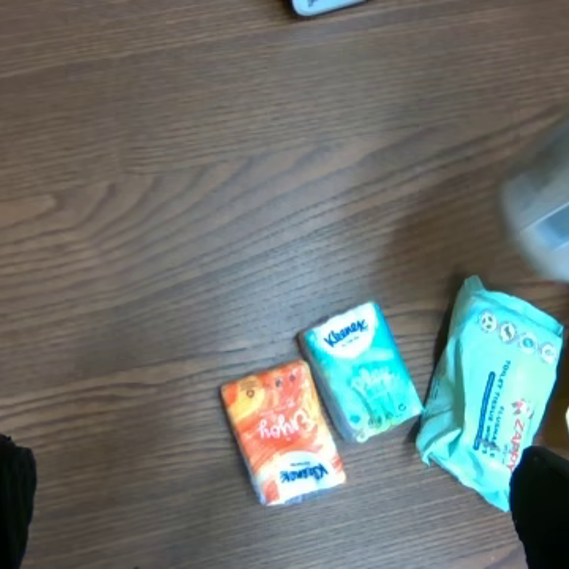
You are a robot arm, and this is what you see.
Which is longer when measured in real life, the teal wipes pack at pixel <493, 378> or the orange tissue pack at pixel <272, 402>?
the teal wipes pack
Which horizontal direction does the teal wipes pack at pixel <493, 378> take toward the orange tissue pack at pixel <272, 402> in this image, right or left?
left
In comparison with the teal wipes pack at pixel <493, 378>, is the teal tissue pack at pixel <350, 346> positioned left or right in the photo?
left
Would the teal tissue pack at pixel <350, 346> turn out too wide for fingers spreading to 100 mm? Answer yes or no.
no
